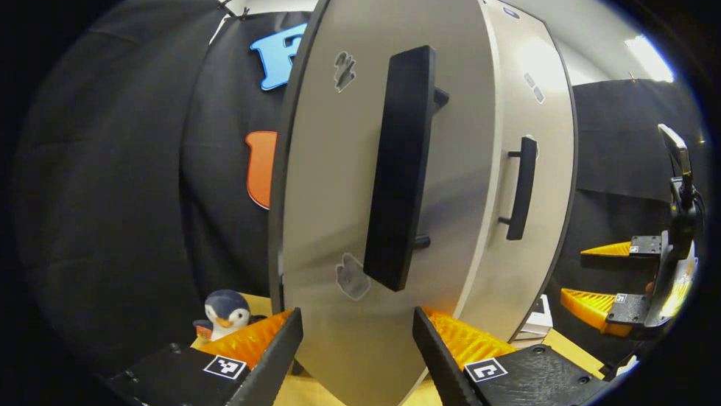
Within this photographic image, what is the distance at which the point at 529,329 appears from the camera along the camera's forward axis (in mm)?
398

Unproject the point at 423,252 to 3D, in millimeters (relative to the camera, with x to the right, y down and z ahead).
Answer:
(38, 34, 136)

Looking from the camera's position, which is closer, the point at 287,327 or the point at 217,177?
the point at 287,327

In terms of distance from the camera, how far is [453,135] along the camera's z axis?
119 mm

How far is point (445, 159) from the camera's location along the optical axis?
4.87 inches

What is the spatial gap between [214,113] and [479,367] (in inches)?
35.77

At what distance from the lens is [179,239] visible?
593 millimetres

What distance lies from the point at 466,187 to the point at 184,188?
831mm

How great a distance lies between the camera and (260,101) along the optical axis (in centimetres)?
70.1

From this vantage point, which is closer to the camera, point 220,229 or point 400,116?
point 400,116

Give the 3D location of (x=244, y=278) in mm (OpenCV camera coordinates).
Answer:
(-435, 318, 761)

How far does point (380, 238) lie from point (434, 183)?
1.87 inches

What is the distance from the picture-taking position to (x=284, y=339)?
4.01 inches

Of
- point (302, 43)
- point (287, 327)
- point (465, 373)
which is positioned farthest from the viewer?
point (302, 43)

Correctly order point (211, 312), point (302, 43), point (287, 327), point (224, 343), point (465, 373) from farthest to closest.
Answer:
point (211, 312) > point (302, 43) > point (287, 327) > point (224, 343) > point (465, 373)

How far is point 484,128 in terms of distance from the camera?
0.343ft

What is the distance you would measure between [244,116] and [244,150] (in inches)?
5.63

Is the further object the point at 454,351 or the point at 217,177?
the point at 217,177

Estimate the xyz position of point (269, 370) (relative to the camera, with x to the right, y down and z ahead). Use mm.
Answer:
(-41, 83, 72)

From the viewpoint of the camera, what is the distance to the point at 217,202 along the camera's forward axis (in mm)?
692

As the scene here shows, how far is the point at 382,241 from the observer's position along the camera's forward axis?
0.127 metres

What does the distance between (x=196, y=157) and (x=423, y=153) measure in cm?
80.4

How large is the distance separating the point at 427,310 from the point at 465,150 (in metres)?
0.111
